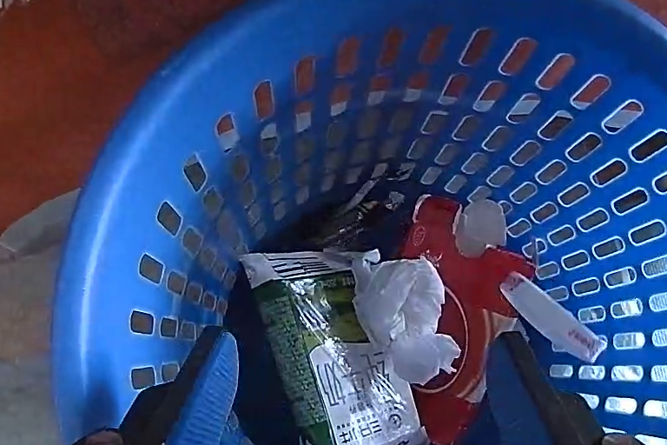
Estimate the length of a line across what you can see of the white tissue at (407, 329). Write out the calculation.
Actual size: about 7.3 cm
Opposite edges: (390, 260), (421, 383)
Apparent size = sqrt((421 - 390)^2 + (383 - 260)^2) = 127 px
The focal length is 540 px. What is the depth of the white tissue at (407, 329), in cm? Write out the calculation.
Distance = focal length * actual size / apparent size = 540 * 7.3 / 127 = 31.0 cm
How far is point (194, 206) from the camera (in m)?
0.186
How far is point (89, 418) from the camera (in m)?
0.110
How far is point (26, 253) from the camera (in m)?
0.331
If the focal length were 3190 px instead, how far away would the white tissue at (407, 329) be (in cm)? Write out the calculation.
Distance = focal length * actual size / apparent size = 3190 * 7.3 / 127 = 183.4 cm
